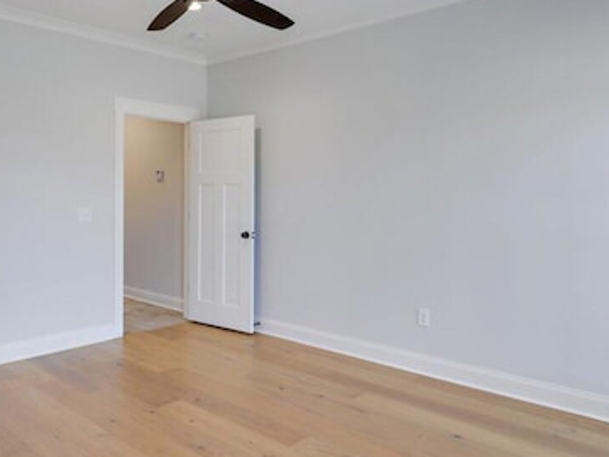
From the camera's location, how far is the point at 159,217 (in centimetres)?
595

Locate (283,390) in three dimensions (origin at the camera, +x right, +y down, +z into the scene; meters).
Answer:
(-0.16, 1.11, 3.55)

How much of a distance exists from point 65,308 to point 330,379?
232 centimetres

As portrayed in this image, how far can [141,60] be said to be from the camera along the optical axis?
15.5ft

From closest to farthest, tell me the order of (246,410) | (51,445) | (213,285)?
(51,445) → (246,410) → (213,285)

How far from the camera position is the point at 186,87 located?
5179 millimetres

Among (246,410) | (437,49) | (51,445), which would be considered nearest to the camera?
(51,445)

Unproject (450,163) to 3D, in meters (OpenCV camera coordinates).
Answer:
(1.05, -0.48, 3.86)

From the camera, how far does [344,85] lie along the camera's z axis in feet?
14.4

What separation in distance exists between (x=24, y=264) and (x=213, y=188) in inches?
74.8

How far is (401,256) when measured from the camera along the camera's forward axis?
4.11 metres

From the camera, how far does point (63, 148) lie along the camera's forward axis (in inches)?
164

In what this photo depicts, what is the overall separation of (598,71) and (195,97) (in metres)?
3.55

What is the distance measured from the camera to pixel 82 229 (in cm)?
433

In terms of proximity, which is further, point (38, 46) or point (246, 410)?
point (38, 46)

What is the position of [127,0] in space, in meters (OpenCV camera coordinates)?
(-1.31, -1.68, 3.64)

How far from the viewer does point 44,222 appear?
406 centimetres

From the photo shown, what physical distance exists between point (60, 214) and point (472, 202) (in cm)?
328

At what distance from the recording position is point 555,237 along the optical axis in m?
3.46

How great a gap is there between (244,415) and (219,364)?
3.10 ft

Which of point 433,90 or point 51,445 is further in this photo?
point 433,90

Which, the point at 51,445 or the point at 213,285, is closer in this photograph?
the point at 51,445

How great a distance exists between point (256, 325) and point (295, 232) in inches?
40.2
